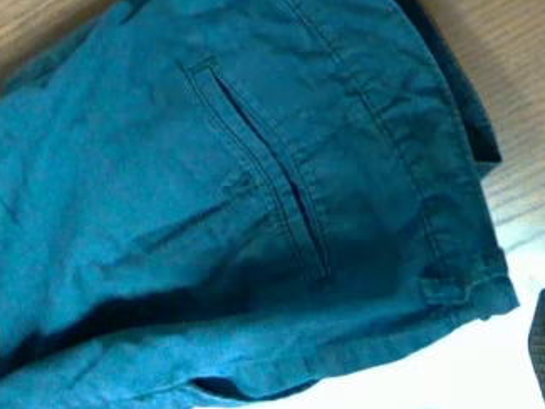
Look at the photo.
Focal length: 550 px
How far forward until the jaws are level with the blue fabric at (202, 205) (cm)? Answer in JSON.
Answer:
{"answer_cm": 21.6}
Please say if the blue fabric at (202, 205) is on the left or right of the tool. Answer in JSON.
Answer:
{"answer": "left"}
